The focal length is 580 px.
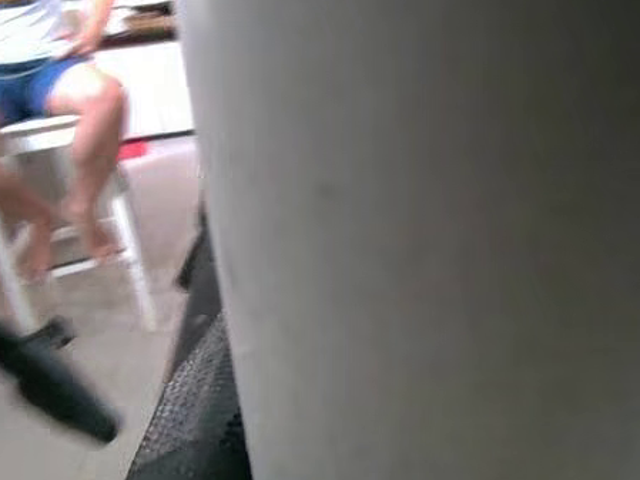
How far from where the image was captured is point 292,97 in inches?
1.89

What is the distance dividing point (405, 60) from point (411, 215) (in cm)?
1.3

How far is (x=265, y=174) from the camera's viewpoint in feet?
0.173

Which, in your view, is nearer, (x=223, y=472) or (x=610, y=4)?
(x=610, y=4)

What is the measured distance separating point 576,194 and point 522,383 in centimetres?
1.8

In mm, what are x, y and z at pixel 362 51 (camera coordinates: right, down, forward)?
(3, -15, 44)

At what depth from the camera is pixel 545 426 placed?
54 millimetres

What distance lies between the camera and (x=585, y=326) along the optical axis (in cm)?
4.9

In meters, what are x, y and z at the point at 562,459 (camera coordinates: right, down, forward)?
(0.024, 0.021, 0.056)

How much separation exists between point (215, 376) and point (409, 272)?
0.032m

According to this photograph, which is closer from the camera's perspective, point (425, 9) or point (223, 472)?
point (425, 9)

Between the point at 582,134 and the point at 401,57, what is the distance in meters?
0.015

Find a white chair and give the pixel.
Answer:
[50,128]

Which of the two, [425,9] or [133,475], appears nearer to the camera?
[425,9]

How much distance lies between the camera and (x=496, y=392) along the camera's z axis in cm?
5.3

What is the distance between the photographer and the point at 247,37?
4.8 centimetres

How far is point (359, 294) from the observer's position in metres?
0.052

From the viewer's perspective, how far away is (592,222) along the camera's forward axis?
0.045m
